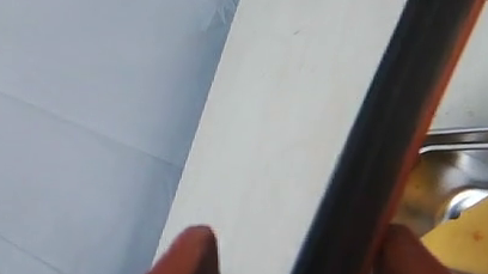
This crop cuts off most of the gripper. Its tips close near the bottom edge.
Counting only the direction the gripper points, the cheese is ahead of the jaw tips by 16.4 cm.
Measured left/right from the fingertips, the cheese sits 10.2 cm right.
